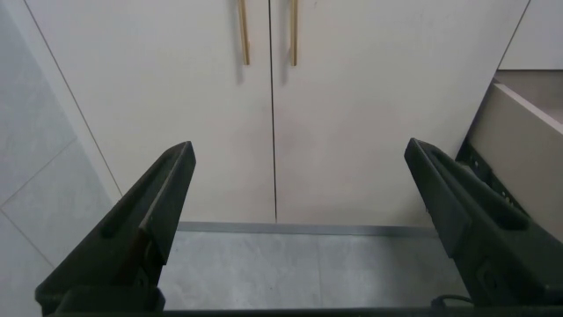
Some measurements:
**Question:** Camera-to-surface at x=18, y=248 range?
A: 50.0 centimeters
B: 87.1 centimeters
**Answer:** A

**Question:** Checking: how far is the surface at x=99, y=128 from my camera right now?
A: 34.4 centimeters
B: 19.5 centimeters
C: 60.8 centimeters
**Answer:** C

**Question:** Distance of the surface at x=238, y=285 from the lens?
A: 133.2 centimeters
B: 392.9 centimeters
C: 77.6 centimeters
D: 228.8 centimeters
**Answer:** C

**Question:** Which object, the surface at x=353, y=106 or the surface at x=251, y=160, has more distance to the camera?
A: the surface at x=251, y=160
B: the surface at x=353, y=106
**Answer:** A

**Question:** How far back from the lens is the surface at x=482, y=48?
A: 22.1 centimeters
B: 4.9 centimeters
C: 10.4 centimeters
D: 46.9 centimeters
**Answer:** D

